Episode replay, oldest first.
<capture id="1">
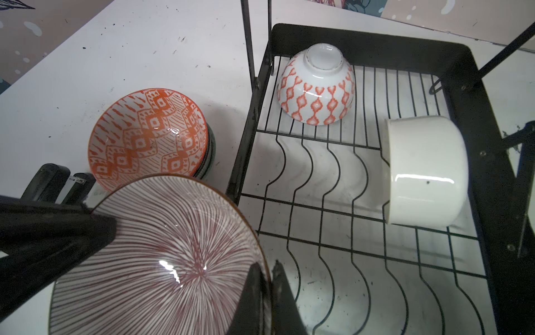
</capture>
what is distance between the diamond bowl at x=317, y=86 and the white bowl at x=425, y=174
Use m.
0.146 metres
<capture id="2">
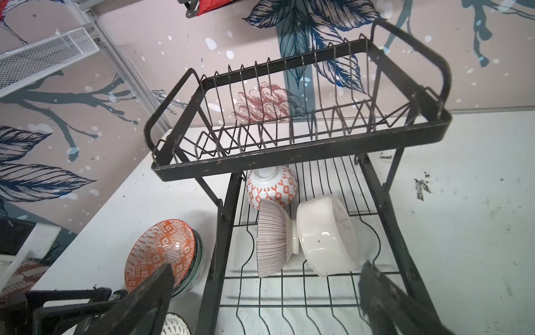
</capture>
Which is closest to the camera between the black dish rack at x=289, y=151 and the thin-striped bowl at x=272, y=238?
The black dish rack
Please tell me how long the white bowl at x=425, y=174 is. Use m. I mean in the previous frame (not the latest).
0.096 metres
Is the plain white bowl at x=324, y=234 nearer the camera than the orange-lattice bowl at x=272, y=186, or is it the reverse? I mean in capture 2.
The plain white bowl
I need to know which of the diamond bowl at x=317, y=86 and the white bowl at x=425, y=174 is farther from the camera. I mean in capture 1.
The diamond bowl
